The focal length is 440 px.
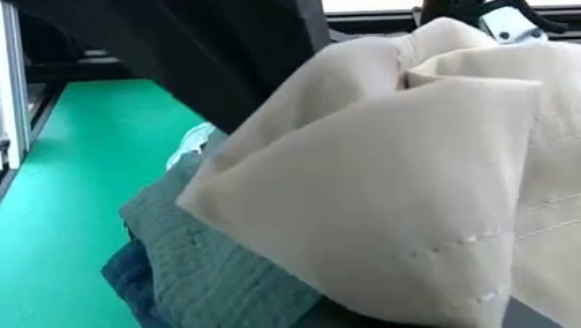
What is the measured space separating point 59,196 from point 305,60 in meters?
0.310

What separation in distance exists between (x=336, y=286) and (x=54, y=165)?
13.83 inches

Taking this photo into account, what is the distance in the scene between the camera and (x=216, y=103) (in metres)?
0.086

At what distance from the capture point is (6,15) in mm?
347

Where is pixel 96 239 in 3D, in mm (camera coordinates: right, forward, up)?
(-128, 309, -51)

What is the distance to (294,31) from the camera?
8.0 centimetres

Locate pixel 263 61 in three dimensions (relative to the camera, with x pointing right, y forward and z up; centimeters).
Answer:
(-0.5, 8.3, 1.9)

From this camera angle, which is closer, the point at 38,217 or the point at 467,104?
the point at 467,104

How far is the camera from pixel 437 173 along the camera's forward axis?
0.064 m

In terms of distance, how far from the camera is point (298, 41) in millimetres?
81

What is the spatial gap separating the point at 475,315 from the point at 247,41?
2.34 inches

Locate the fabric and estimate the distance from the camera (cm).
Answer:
(456, 170), 6.4 cm

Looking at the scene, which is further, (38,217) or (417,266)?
(38,217)

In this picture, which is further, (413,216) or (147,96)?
(147,96)

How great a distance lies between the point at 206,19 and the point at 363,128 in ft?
0.115

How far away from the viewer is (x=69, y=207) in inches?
13.05

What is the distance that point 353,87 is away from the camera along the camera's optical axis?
80 millimetres

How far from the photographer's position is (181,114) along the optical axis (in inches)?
15.54
